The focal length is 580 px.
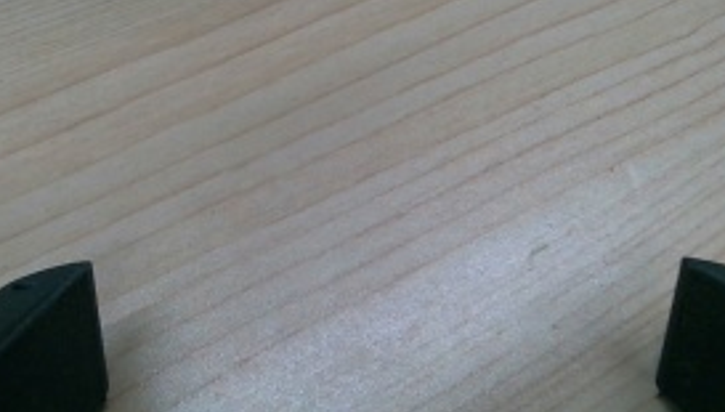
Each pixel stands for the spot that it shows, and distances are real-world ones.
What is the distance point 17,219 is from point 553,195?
9.4cm

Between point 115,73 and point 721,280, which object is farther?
point 115,73

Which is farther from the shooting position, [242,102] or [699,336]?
[242,102]

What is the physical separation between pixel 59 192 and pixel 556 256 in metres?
0.087

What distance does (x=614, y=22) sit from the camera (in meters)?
0.130

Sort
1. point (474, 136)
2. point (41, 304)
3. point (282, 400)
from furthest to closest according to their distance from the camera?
point (474, 136) → point (282, 400) → point (41, 304)

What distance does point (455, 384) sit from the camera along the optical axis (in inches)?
3.39

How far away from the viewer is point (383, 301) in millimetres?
92

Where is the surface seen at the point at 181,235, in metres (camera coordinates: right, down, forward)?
(-0.031, 0.005, 0.096)

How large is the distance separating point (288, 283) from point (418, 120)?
0.135 feet

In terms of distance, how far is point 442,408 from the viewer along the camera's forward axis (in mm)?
84

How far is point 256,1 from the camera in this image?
128mm

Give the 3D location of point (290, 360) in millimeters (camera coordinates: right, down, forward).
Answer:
(-11, 24, 86)

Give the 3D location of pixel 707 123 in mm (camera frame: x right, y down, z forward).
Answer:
(65, -15, 116)

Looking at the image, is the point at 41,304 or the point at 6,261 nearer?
the point at 41,304

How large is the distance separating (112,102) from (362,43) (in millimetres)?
52

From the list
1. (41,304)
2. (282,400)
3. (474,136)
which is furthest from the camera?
(474,136)

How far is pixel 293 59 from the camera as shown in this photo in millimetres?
119

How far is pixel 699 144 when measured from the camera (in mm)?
113

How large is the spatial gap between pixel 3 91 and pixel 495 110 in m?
0.096

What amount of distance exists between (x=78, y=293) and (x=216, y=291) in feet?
0.086

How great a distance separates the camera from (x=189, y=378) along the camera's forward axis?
8.4 centimetres

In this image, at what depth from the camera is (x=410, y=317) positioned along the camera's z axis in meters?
0.091
